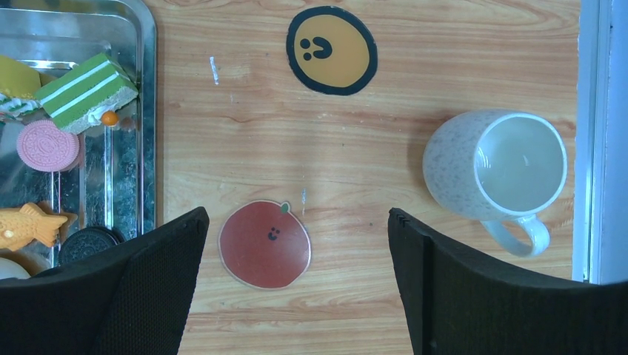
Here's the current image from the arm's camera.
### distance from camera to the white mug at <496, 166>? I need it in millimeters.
301 mm.

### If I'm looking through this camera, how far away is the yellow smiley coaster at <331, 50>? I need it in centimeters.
30.3 cm.

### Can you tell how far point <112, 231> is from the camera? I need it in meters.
0.282 m.

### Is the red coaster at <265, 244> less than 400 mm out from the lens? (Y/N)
Y.

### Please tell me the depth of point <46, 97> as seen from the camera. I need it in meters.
0.249 m.

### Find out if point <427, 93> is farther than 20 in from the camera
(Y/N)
N.

